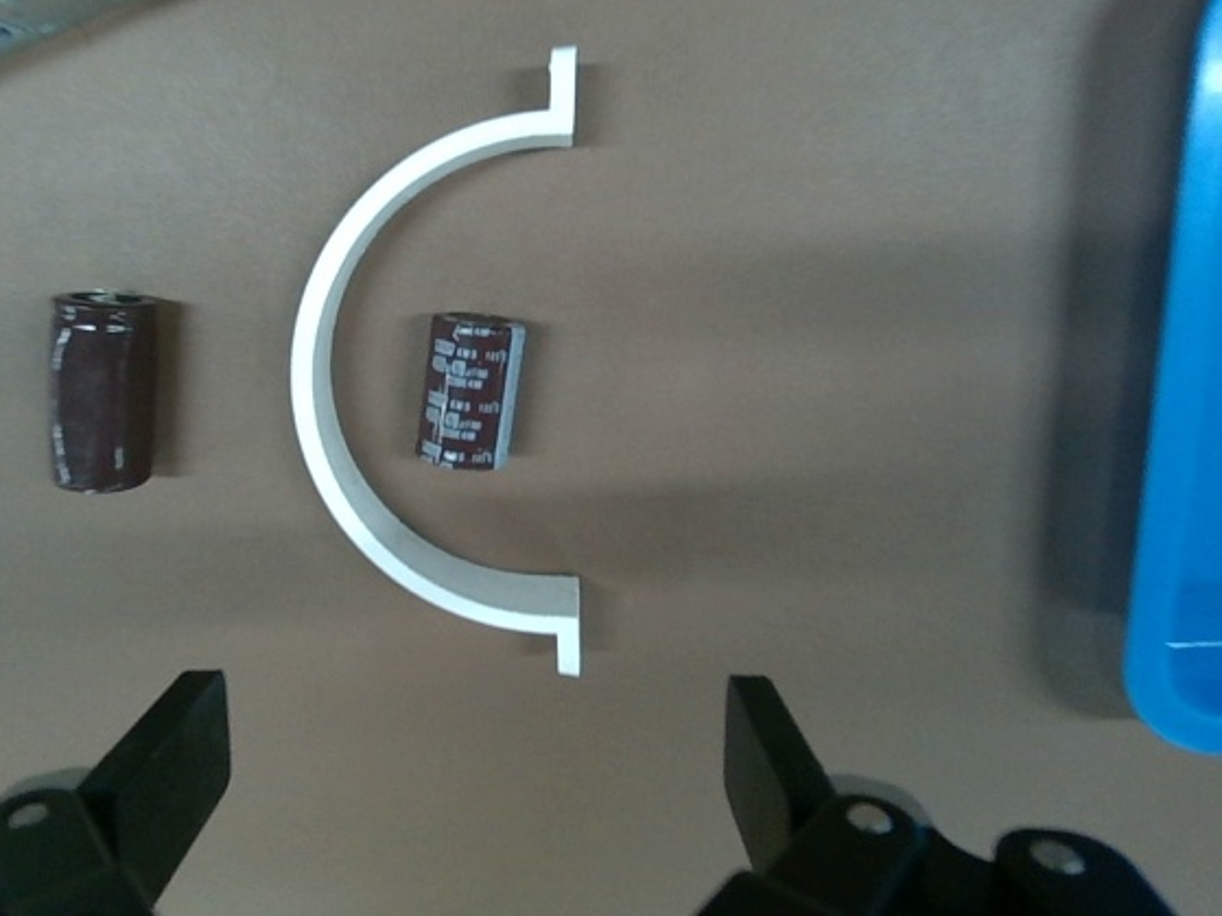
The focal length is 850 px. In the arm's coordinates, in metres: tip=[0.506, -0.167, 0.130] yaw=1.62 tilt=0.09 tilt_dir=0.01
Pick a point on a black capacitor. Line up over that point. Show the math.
Black capacitor: pixel (468, 394)
Going straight down, the gripper lands at: (501, 507)
Error right in the image: about -0.007 m
Error up in the image: about 0.046 m
Image right, in the arm's axes = (cos(yaw), sin(yaw)) = (cos(1.62), sin(1.62)) = (-0.049, 0.999)
Image up, in the arm's axes = (-sin(yaw), cos(yaw)) = (-0.999, -0.049)
Move = error right * image right + error up * image up = -0.007 * (-0.049, 0.999) + 0.046 * (-0.999, -0.049) = (-0.046, -0.009) m
Goal = tip + move = (0.506, -0.167) + (-0.046, -0.009) = (0.460, -0.176) m
Length of the move = sqrt((-0.046)^2 + (-0.009)^2) = 0.047 m
Already lined up (within 0.02 m)? 0.047 >= 0.02, so no
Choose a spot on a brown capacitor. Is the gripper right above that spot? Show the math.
Brown capacitor: pixel (103, 394)
Going straight down, the gripper lands at: (501, 507)
Error right in the image: about -0.123 m
Error up in the image: about 0.048 m
Image right, in the arm's axes = (cos(yaw), sin(yaw)) = (cos(1.62), sin(1.62)) = (-0.049, 0.999)
Image up, in the arm's axes = (-sin(yaw), cos(yaw)) = (-0.999, -0.049)
Move = error right * image right + error up * image up = -0.123 * (-0.049, 0.999) + 0.048 * (-0.999, -0.049) = (-0.042, -0.125) m
Goal = tip + move = (0.506, -0.167) + (-0.042, -0.125) = (0.464, -0.292) m
Length of the move = sqrt((-0.042)^2 + (-0.125)^2) = 0.132 m
Lined up (within 0.02 m)? 0.132 >= 0.02, so no
